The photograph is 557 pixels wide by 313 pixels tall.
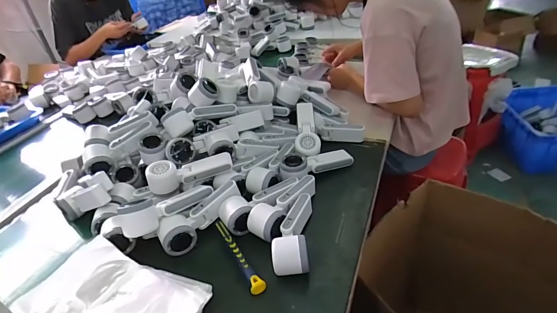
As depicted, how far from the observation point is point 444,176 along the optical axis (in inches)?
42.04

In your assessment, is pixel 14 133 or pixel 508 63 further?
pixel 508 63

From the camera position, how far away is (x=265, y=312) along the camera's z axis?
1.617 feet

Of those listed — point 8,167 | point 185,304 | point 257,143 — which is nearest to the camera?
point 185,304

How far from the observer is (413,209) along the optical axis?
100.3 cm

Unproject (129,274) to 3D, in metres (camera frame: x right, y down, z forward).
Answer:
(-0.224, 0.178, 0.501)

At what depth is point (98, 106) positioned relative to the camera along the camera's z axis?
110.4 cm

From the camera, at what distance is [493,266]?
0.904 metres

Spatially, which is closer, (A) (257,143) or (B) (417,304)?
(A) (257,143)

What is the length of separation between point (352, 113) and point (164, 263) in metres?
0.655

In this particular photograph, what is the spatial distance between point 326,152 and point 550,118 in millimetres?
1649

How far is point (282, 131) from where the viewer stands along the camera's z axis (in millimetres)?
825

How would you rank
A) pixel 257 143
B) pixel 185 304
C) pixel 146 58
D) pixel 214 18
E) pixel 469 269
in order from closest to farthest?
1. pixel 185 304
2. pixel 257 143
3. pixel 469 269
4. pixel 146 58
5. pixel 214 18

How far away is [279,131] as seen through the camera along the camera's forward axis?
0.826 meters

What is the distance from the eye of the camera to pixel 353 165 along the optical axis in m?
0.742

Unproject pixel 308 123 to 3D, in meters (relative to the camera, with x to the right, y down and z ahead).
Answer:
(0.070, -0.077, 0.778)

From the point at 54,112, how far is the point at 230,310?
1.093 metres

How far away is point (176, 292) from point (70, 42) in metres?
1.754

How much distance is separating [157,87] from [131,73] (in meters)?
0.562

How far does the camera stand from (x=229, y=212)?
605mm

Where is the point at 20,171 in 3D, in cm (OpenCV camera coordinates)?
(-87.3, 5.1, 113.2)

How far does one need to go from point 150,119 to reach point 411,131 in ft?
2.230

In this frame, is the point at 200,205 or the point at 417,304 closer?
the point at 200,205
